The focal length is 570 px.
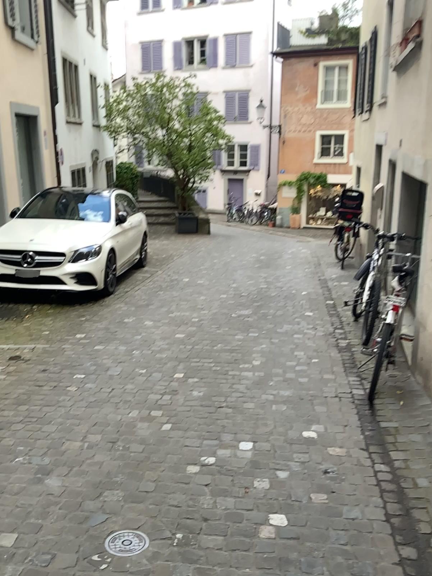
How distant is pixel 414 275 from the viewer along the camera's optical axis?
4389mm

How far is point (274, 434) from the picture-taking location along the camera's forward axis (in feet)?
11.6

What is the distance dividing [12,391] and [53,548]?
2008 millimetres

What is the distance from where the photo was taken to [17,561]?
2.29m

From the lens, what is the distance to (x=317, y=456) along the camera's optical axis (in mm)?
3254

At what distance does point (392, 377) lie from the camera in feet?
14.4

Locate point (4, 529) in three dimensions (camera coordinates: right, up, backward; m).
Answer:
(-0.94, -1.07, -2.51)

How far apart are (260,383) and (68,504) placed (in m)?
2.03

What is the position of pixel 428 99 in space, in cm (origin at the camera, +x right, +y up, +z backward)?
(145, 128, -398)

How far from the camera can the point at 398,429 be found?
3.56 meters

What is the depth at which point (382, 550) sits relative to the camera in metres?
2.42

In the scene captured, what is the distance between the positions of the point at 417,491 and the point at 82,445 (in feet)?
6.06

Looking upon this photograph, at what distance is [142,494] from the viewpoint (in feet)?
9.30

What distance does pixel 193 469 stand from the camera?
3091 millimetres

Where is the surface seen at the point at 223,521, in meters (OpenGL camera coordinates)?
(0.03, -1.07, -2.62)

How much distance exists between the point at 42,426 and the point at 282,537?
69.8 inches
